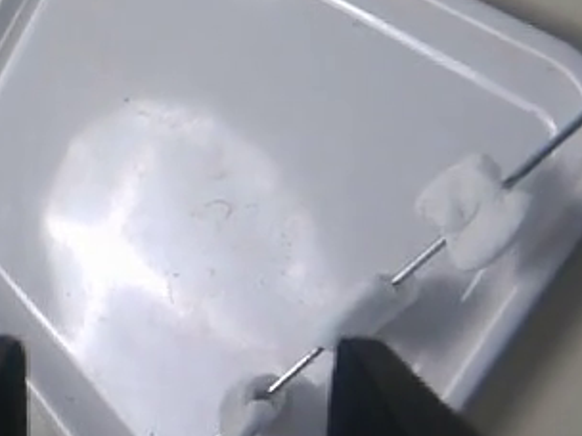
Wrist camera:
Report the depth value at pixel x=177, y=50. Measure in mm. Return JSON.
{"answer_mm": 338}
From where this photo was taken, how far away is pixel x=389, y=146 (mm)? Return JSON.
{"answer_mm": 283}
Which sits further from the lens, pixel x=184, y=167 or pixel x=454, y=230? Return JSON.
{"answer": "pixel x=184, y=167"}
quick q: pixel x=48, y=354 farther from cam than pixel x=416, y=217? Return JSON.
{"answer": true}
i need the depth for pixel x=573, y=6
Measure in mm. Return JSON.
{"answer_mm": 261}
